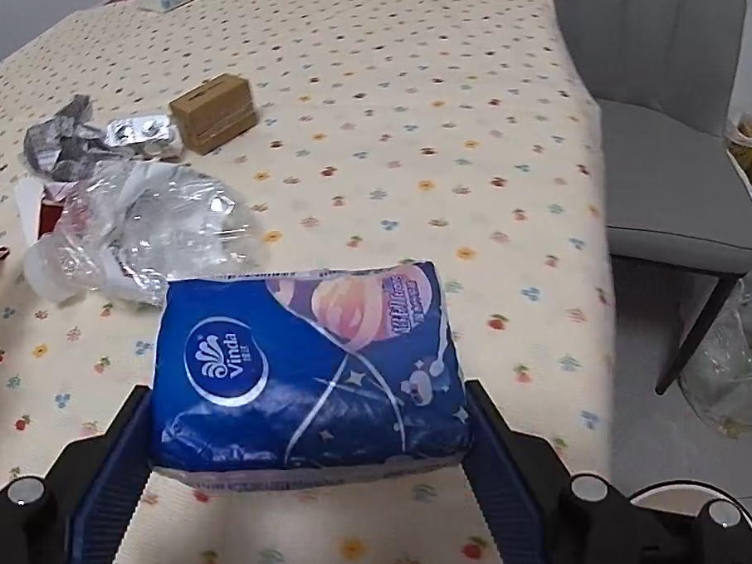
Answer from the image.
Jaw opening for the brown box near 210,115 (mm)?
50 millimetres

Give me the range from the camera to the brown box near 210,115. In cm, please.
29.4 centimetres

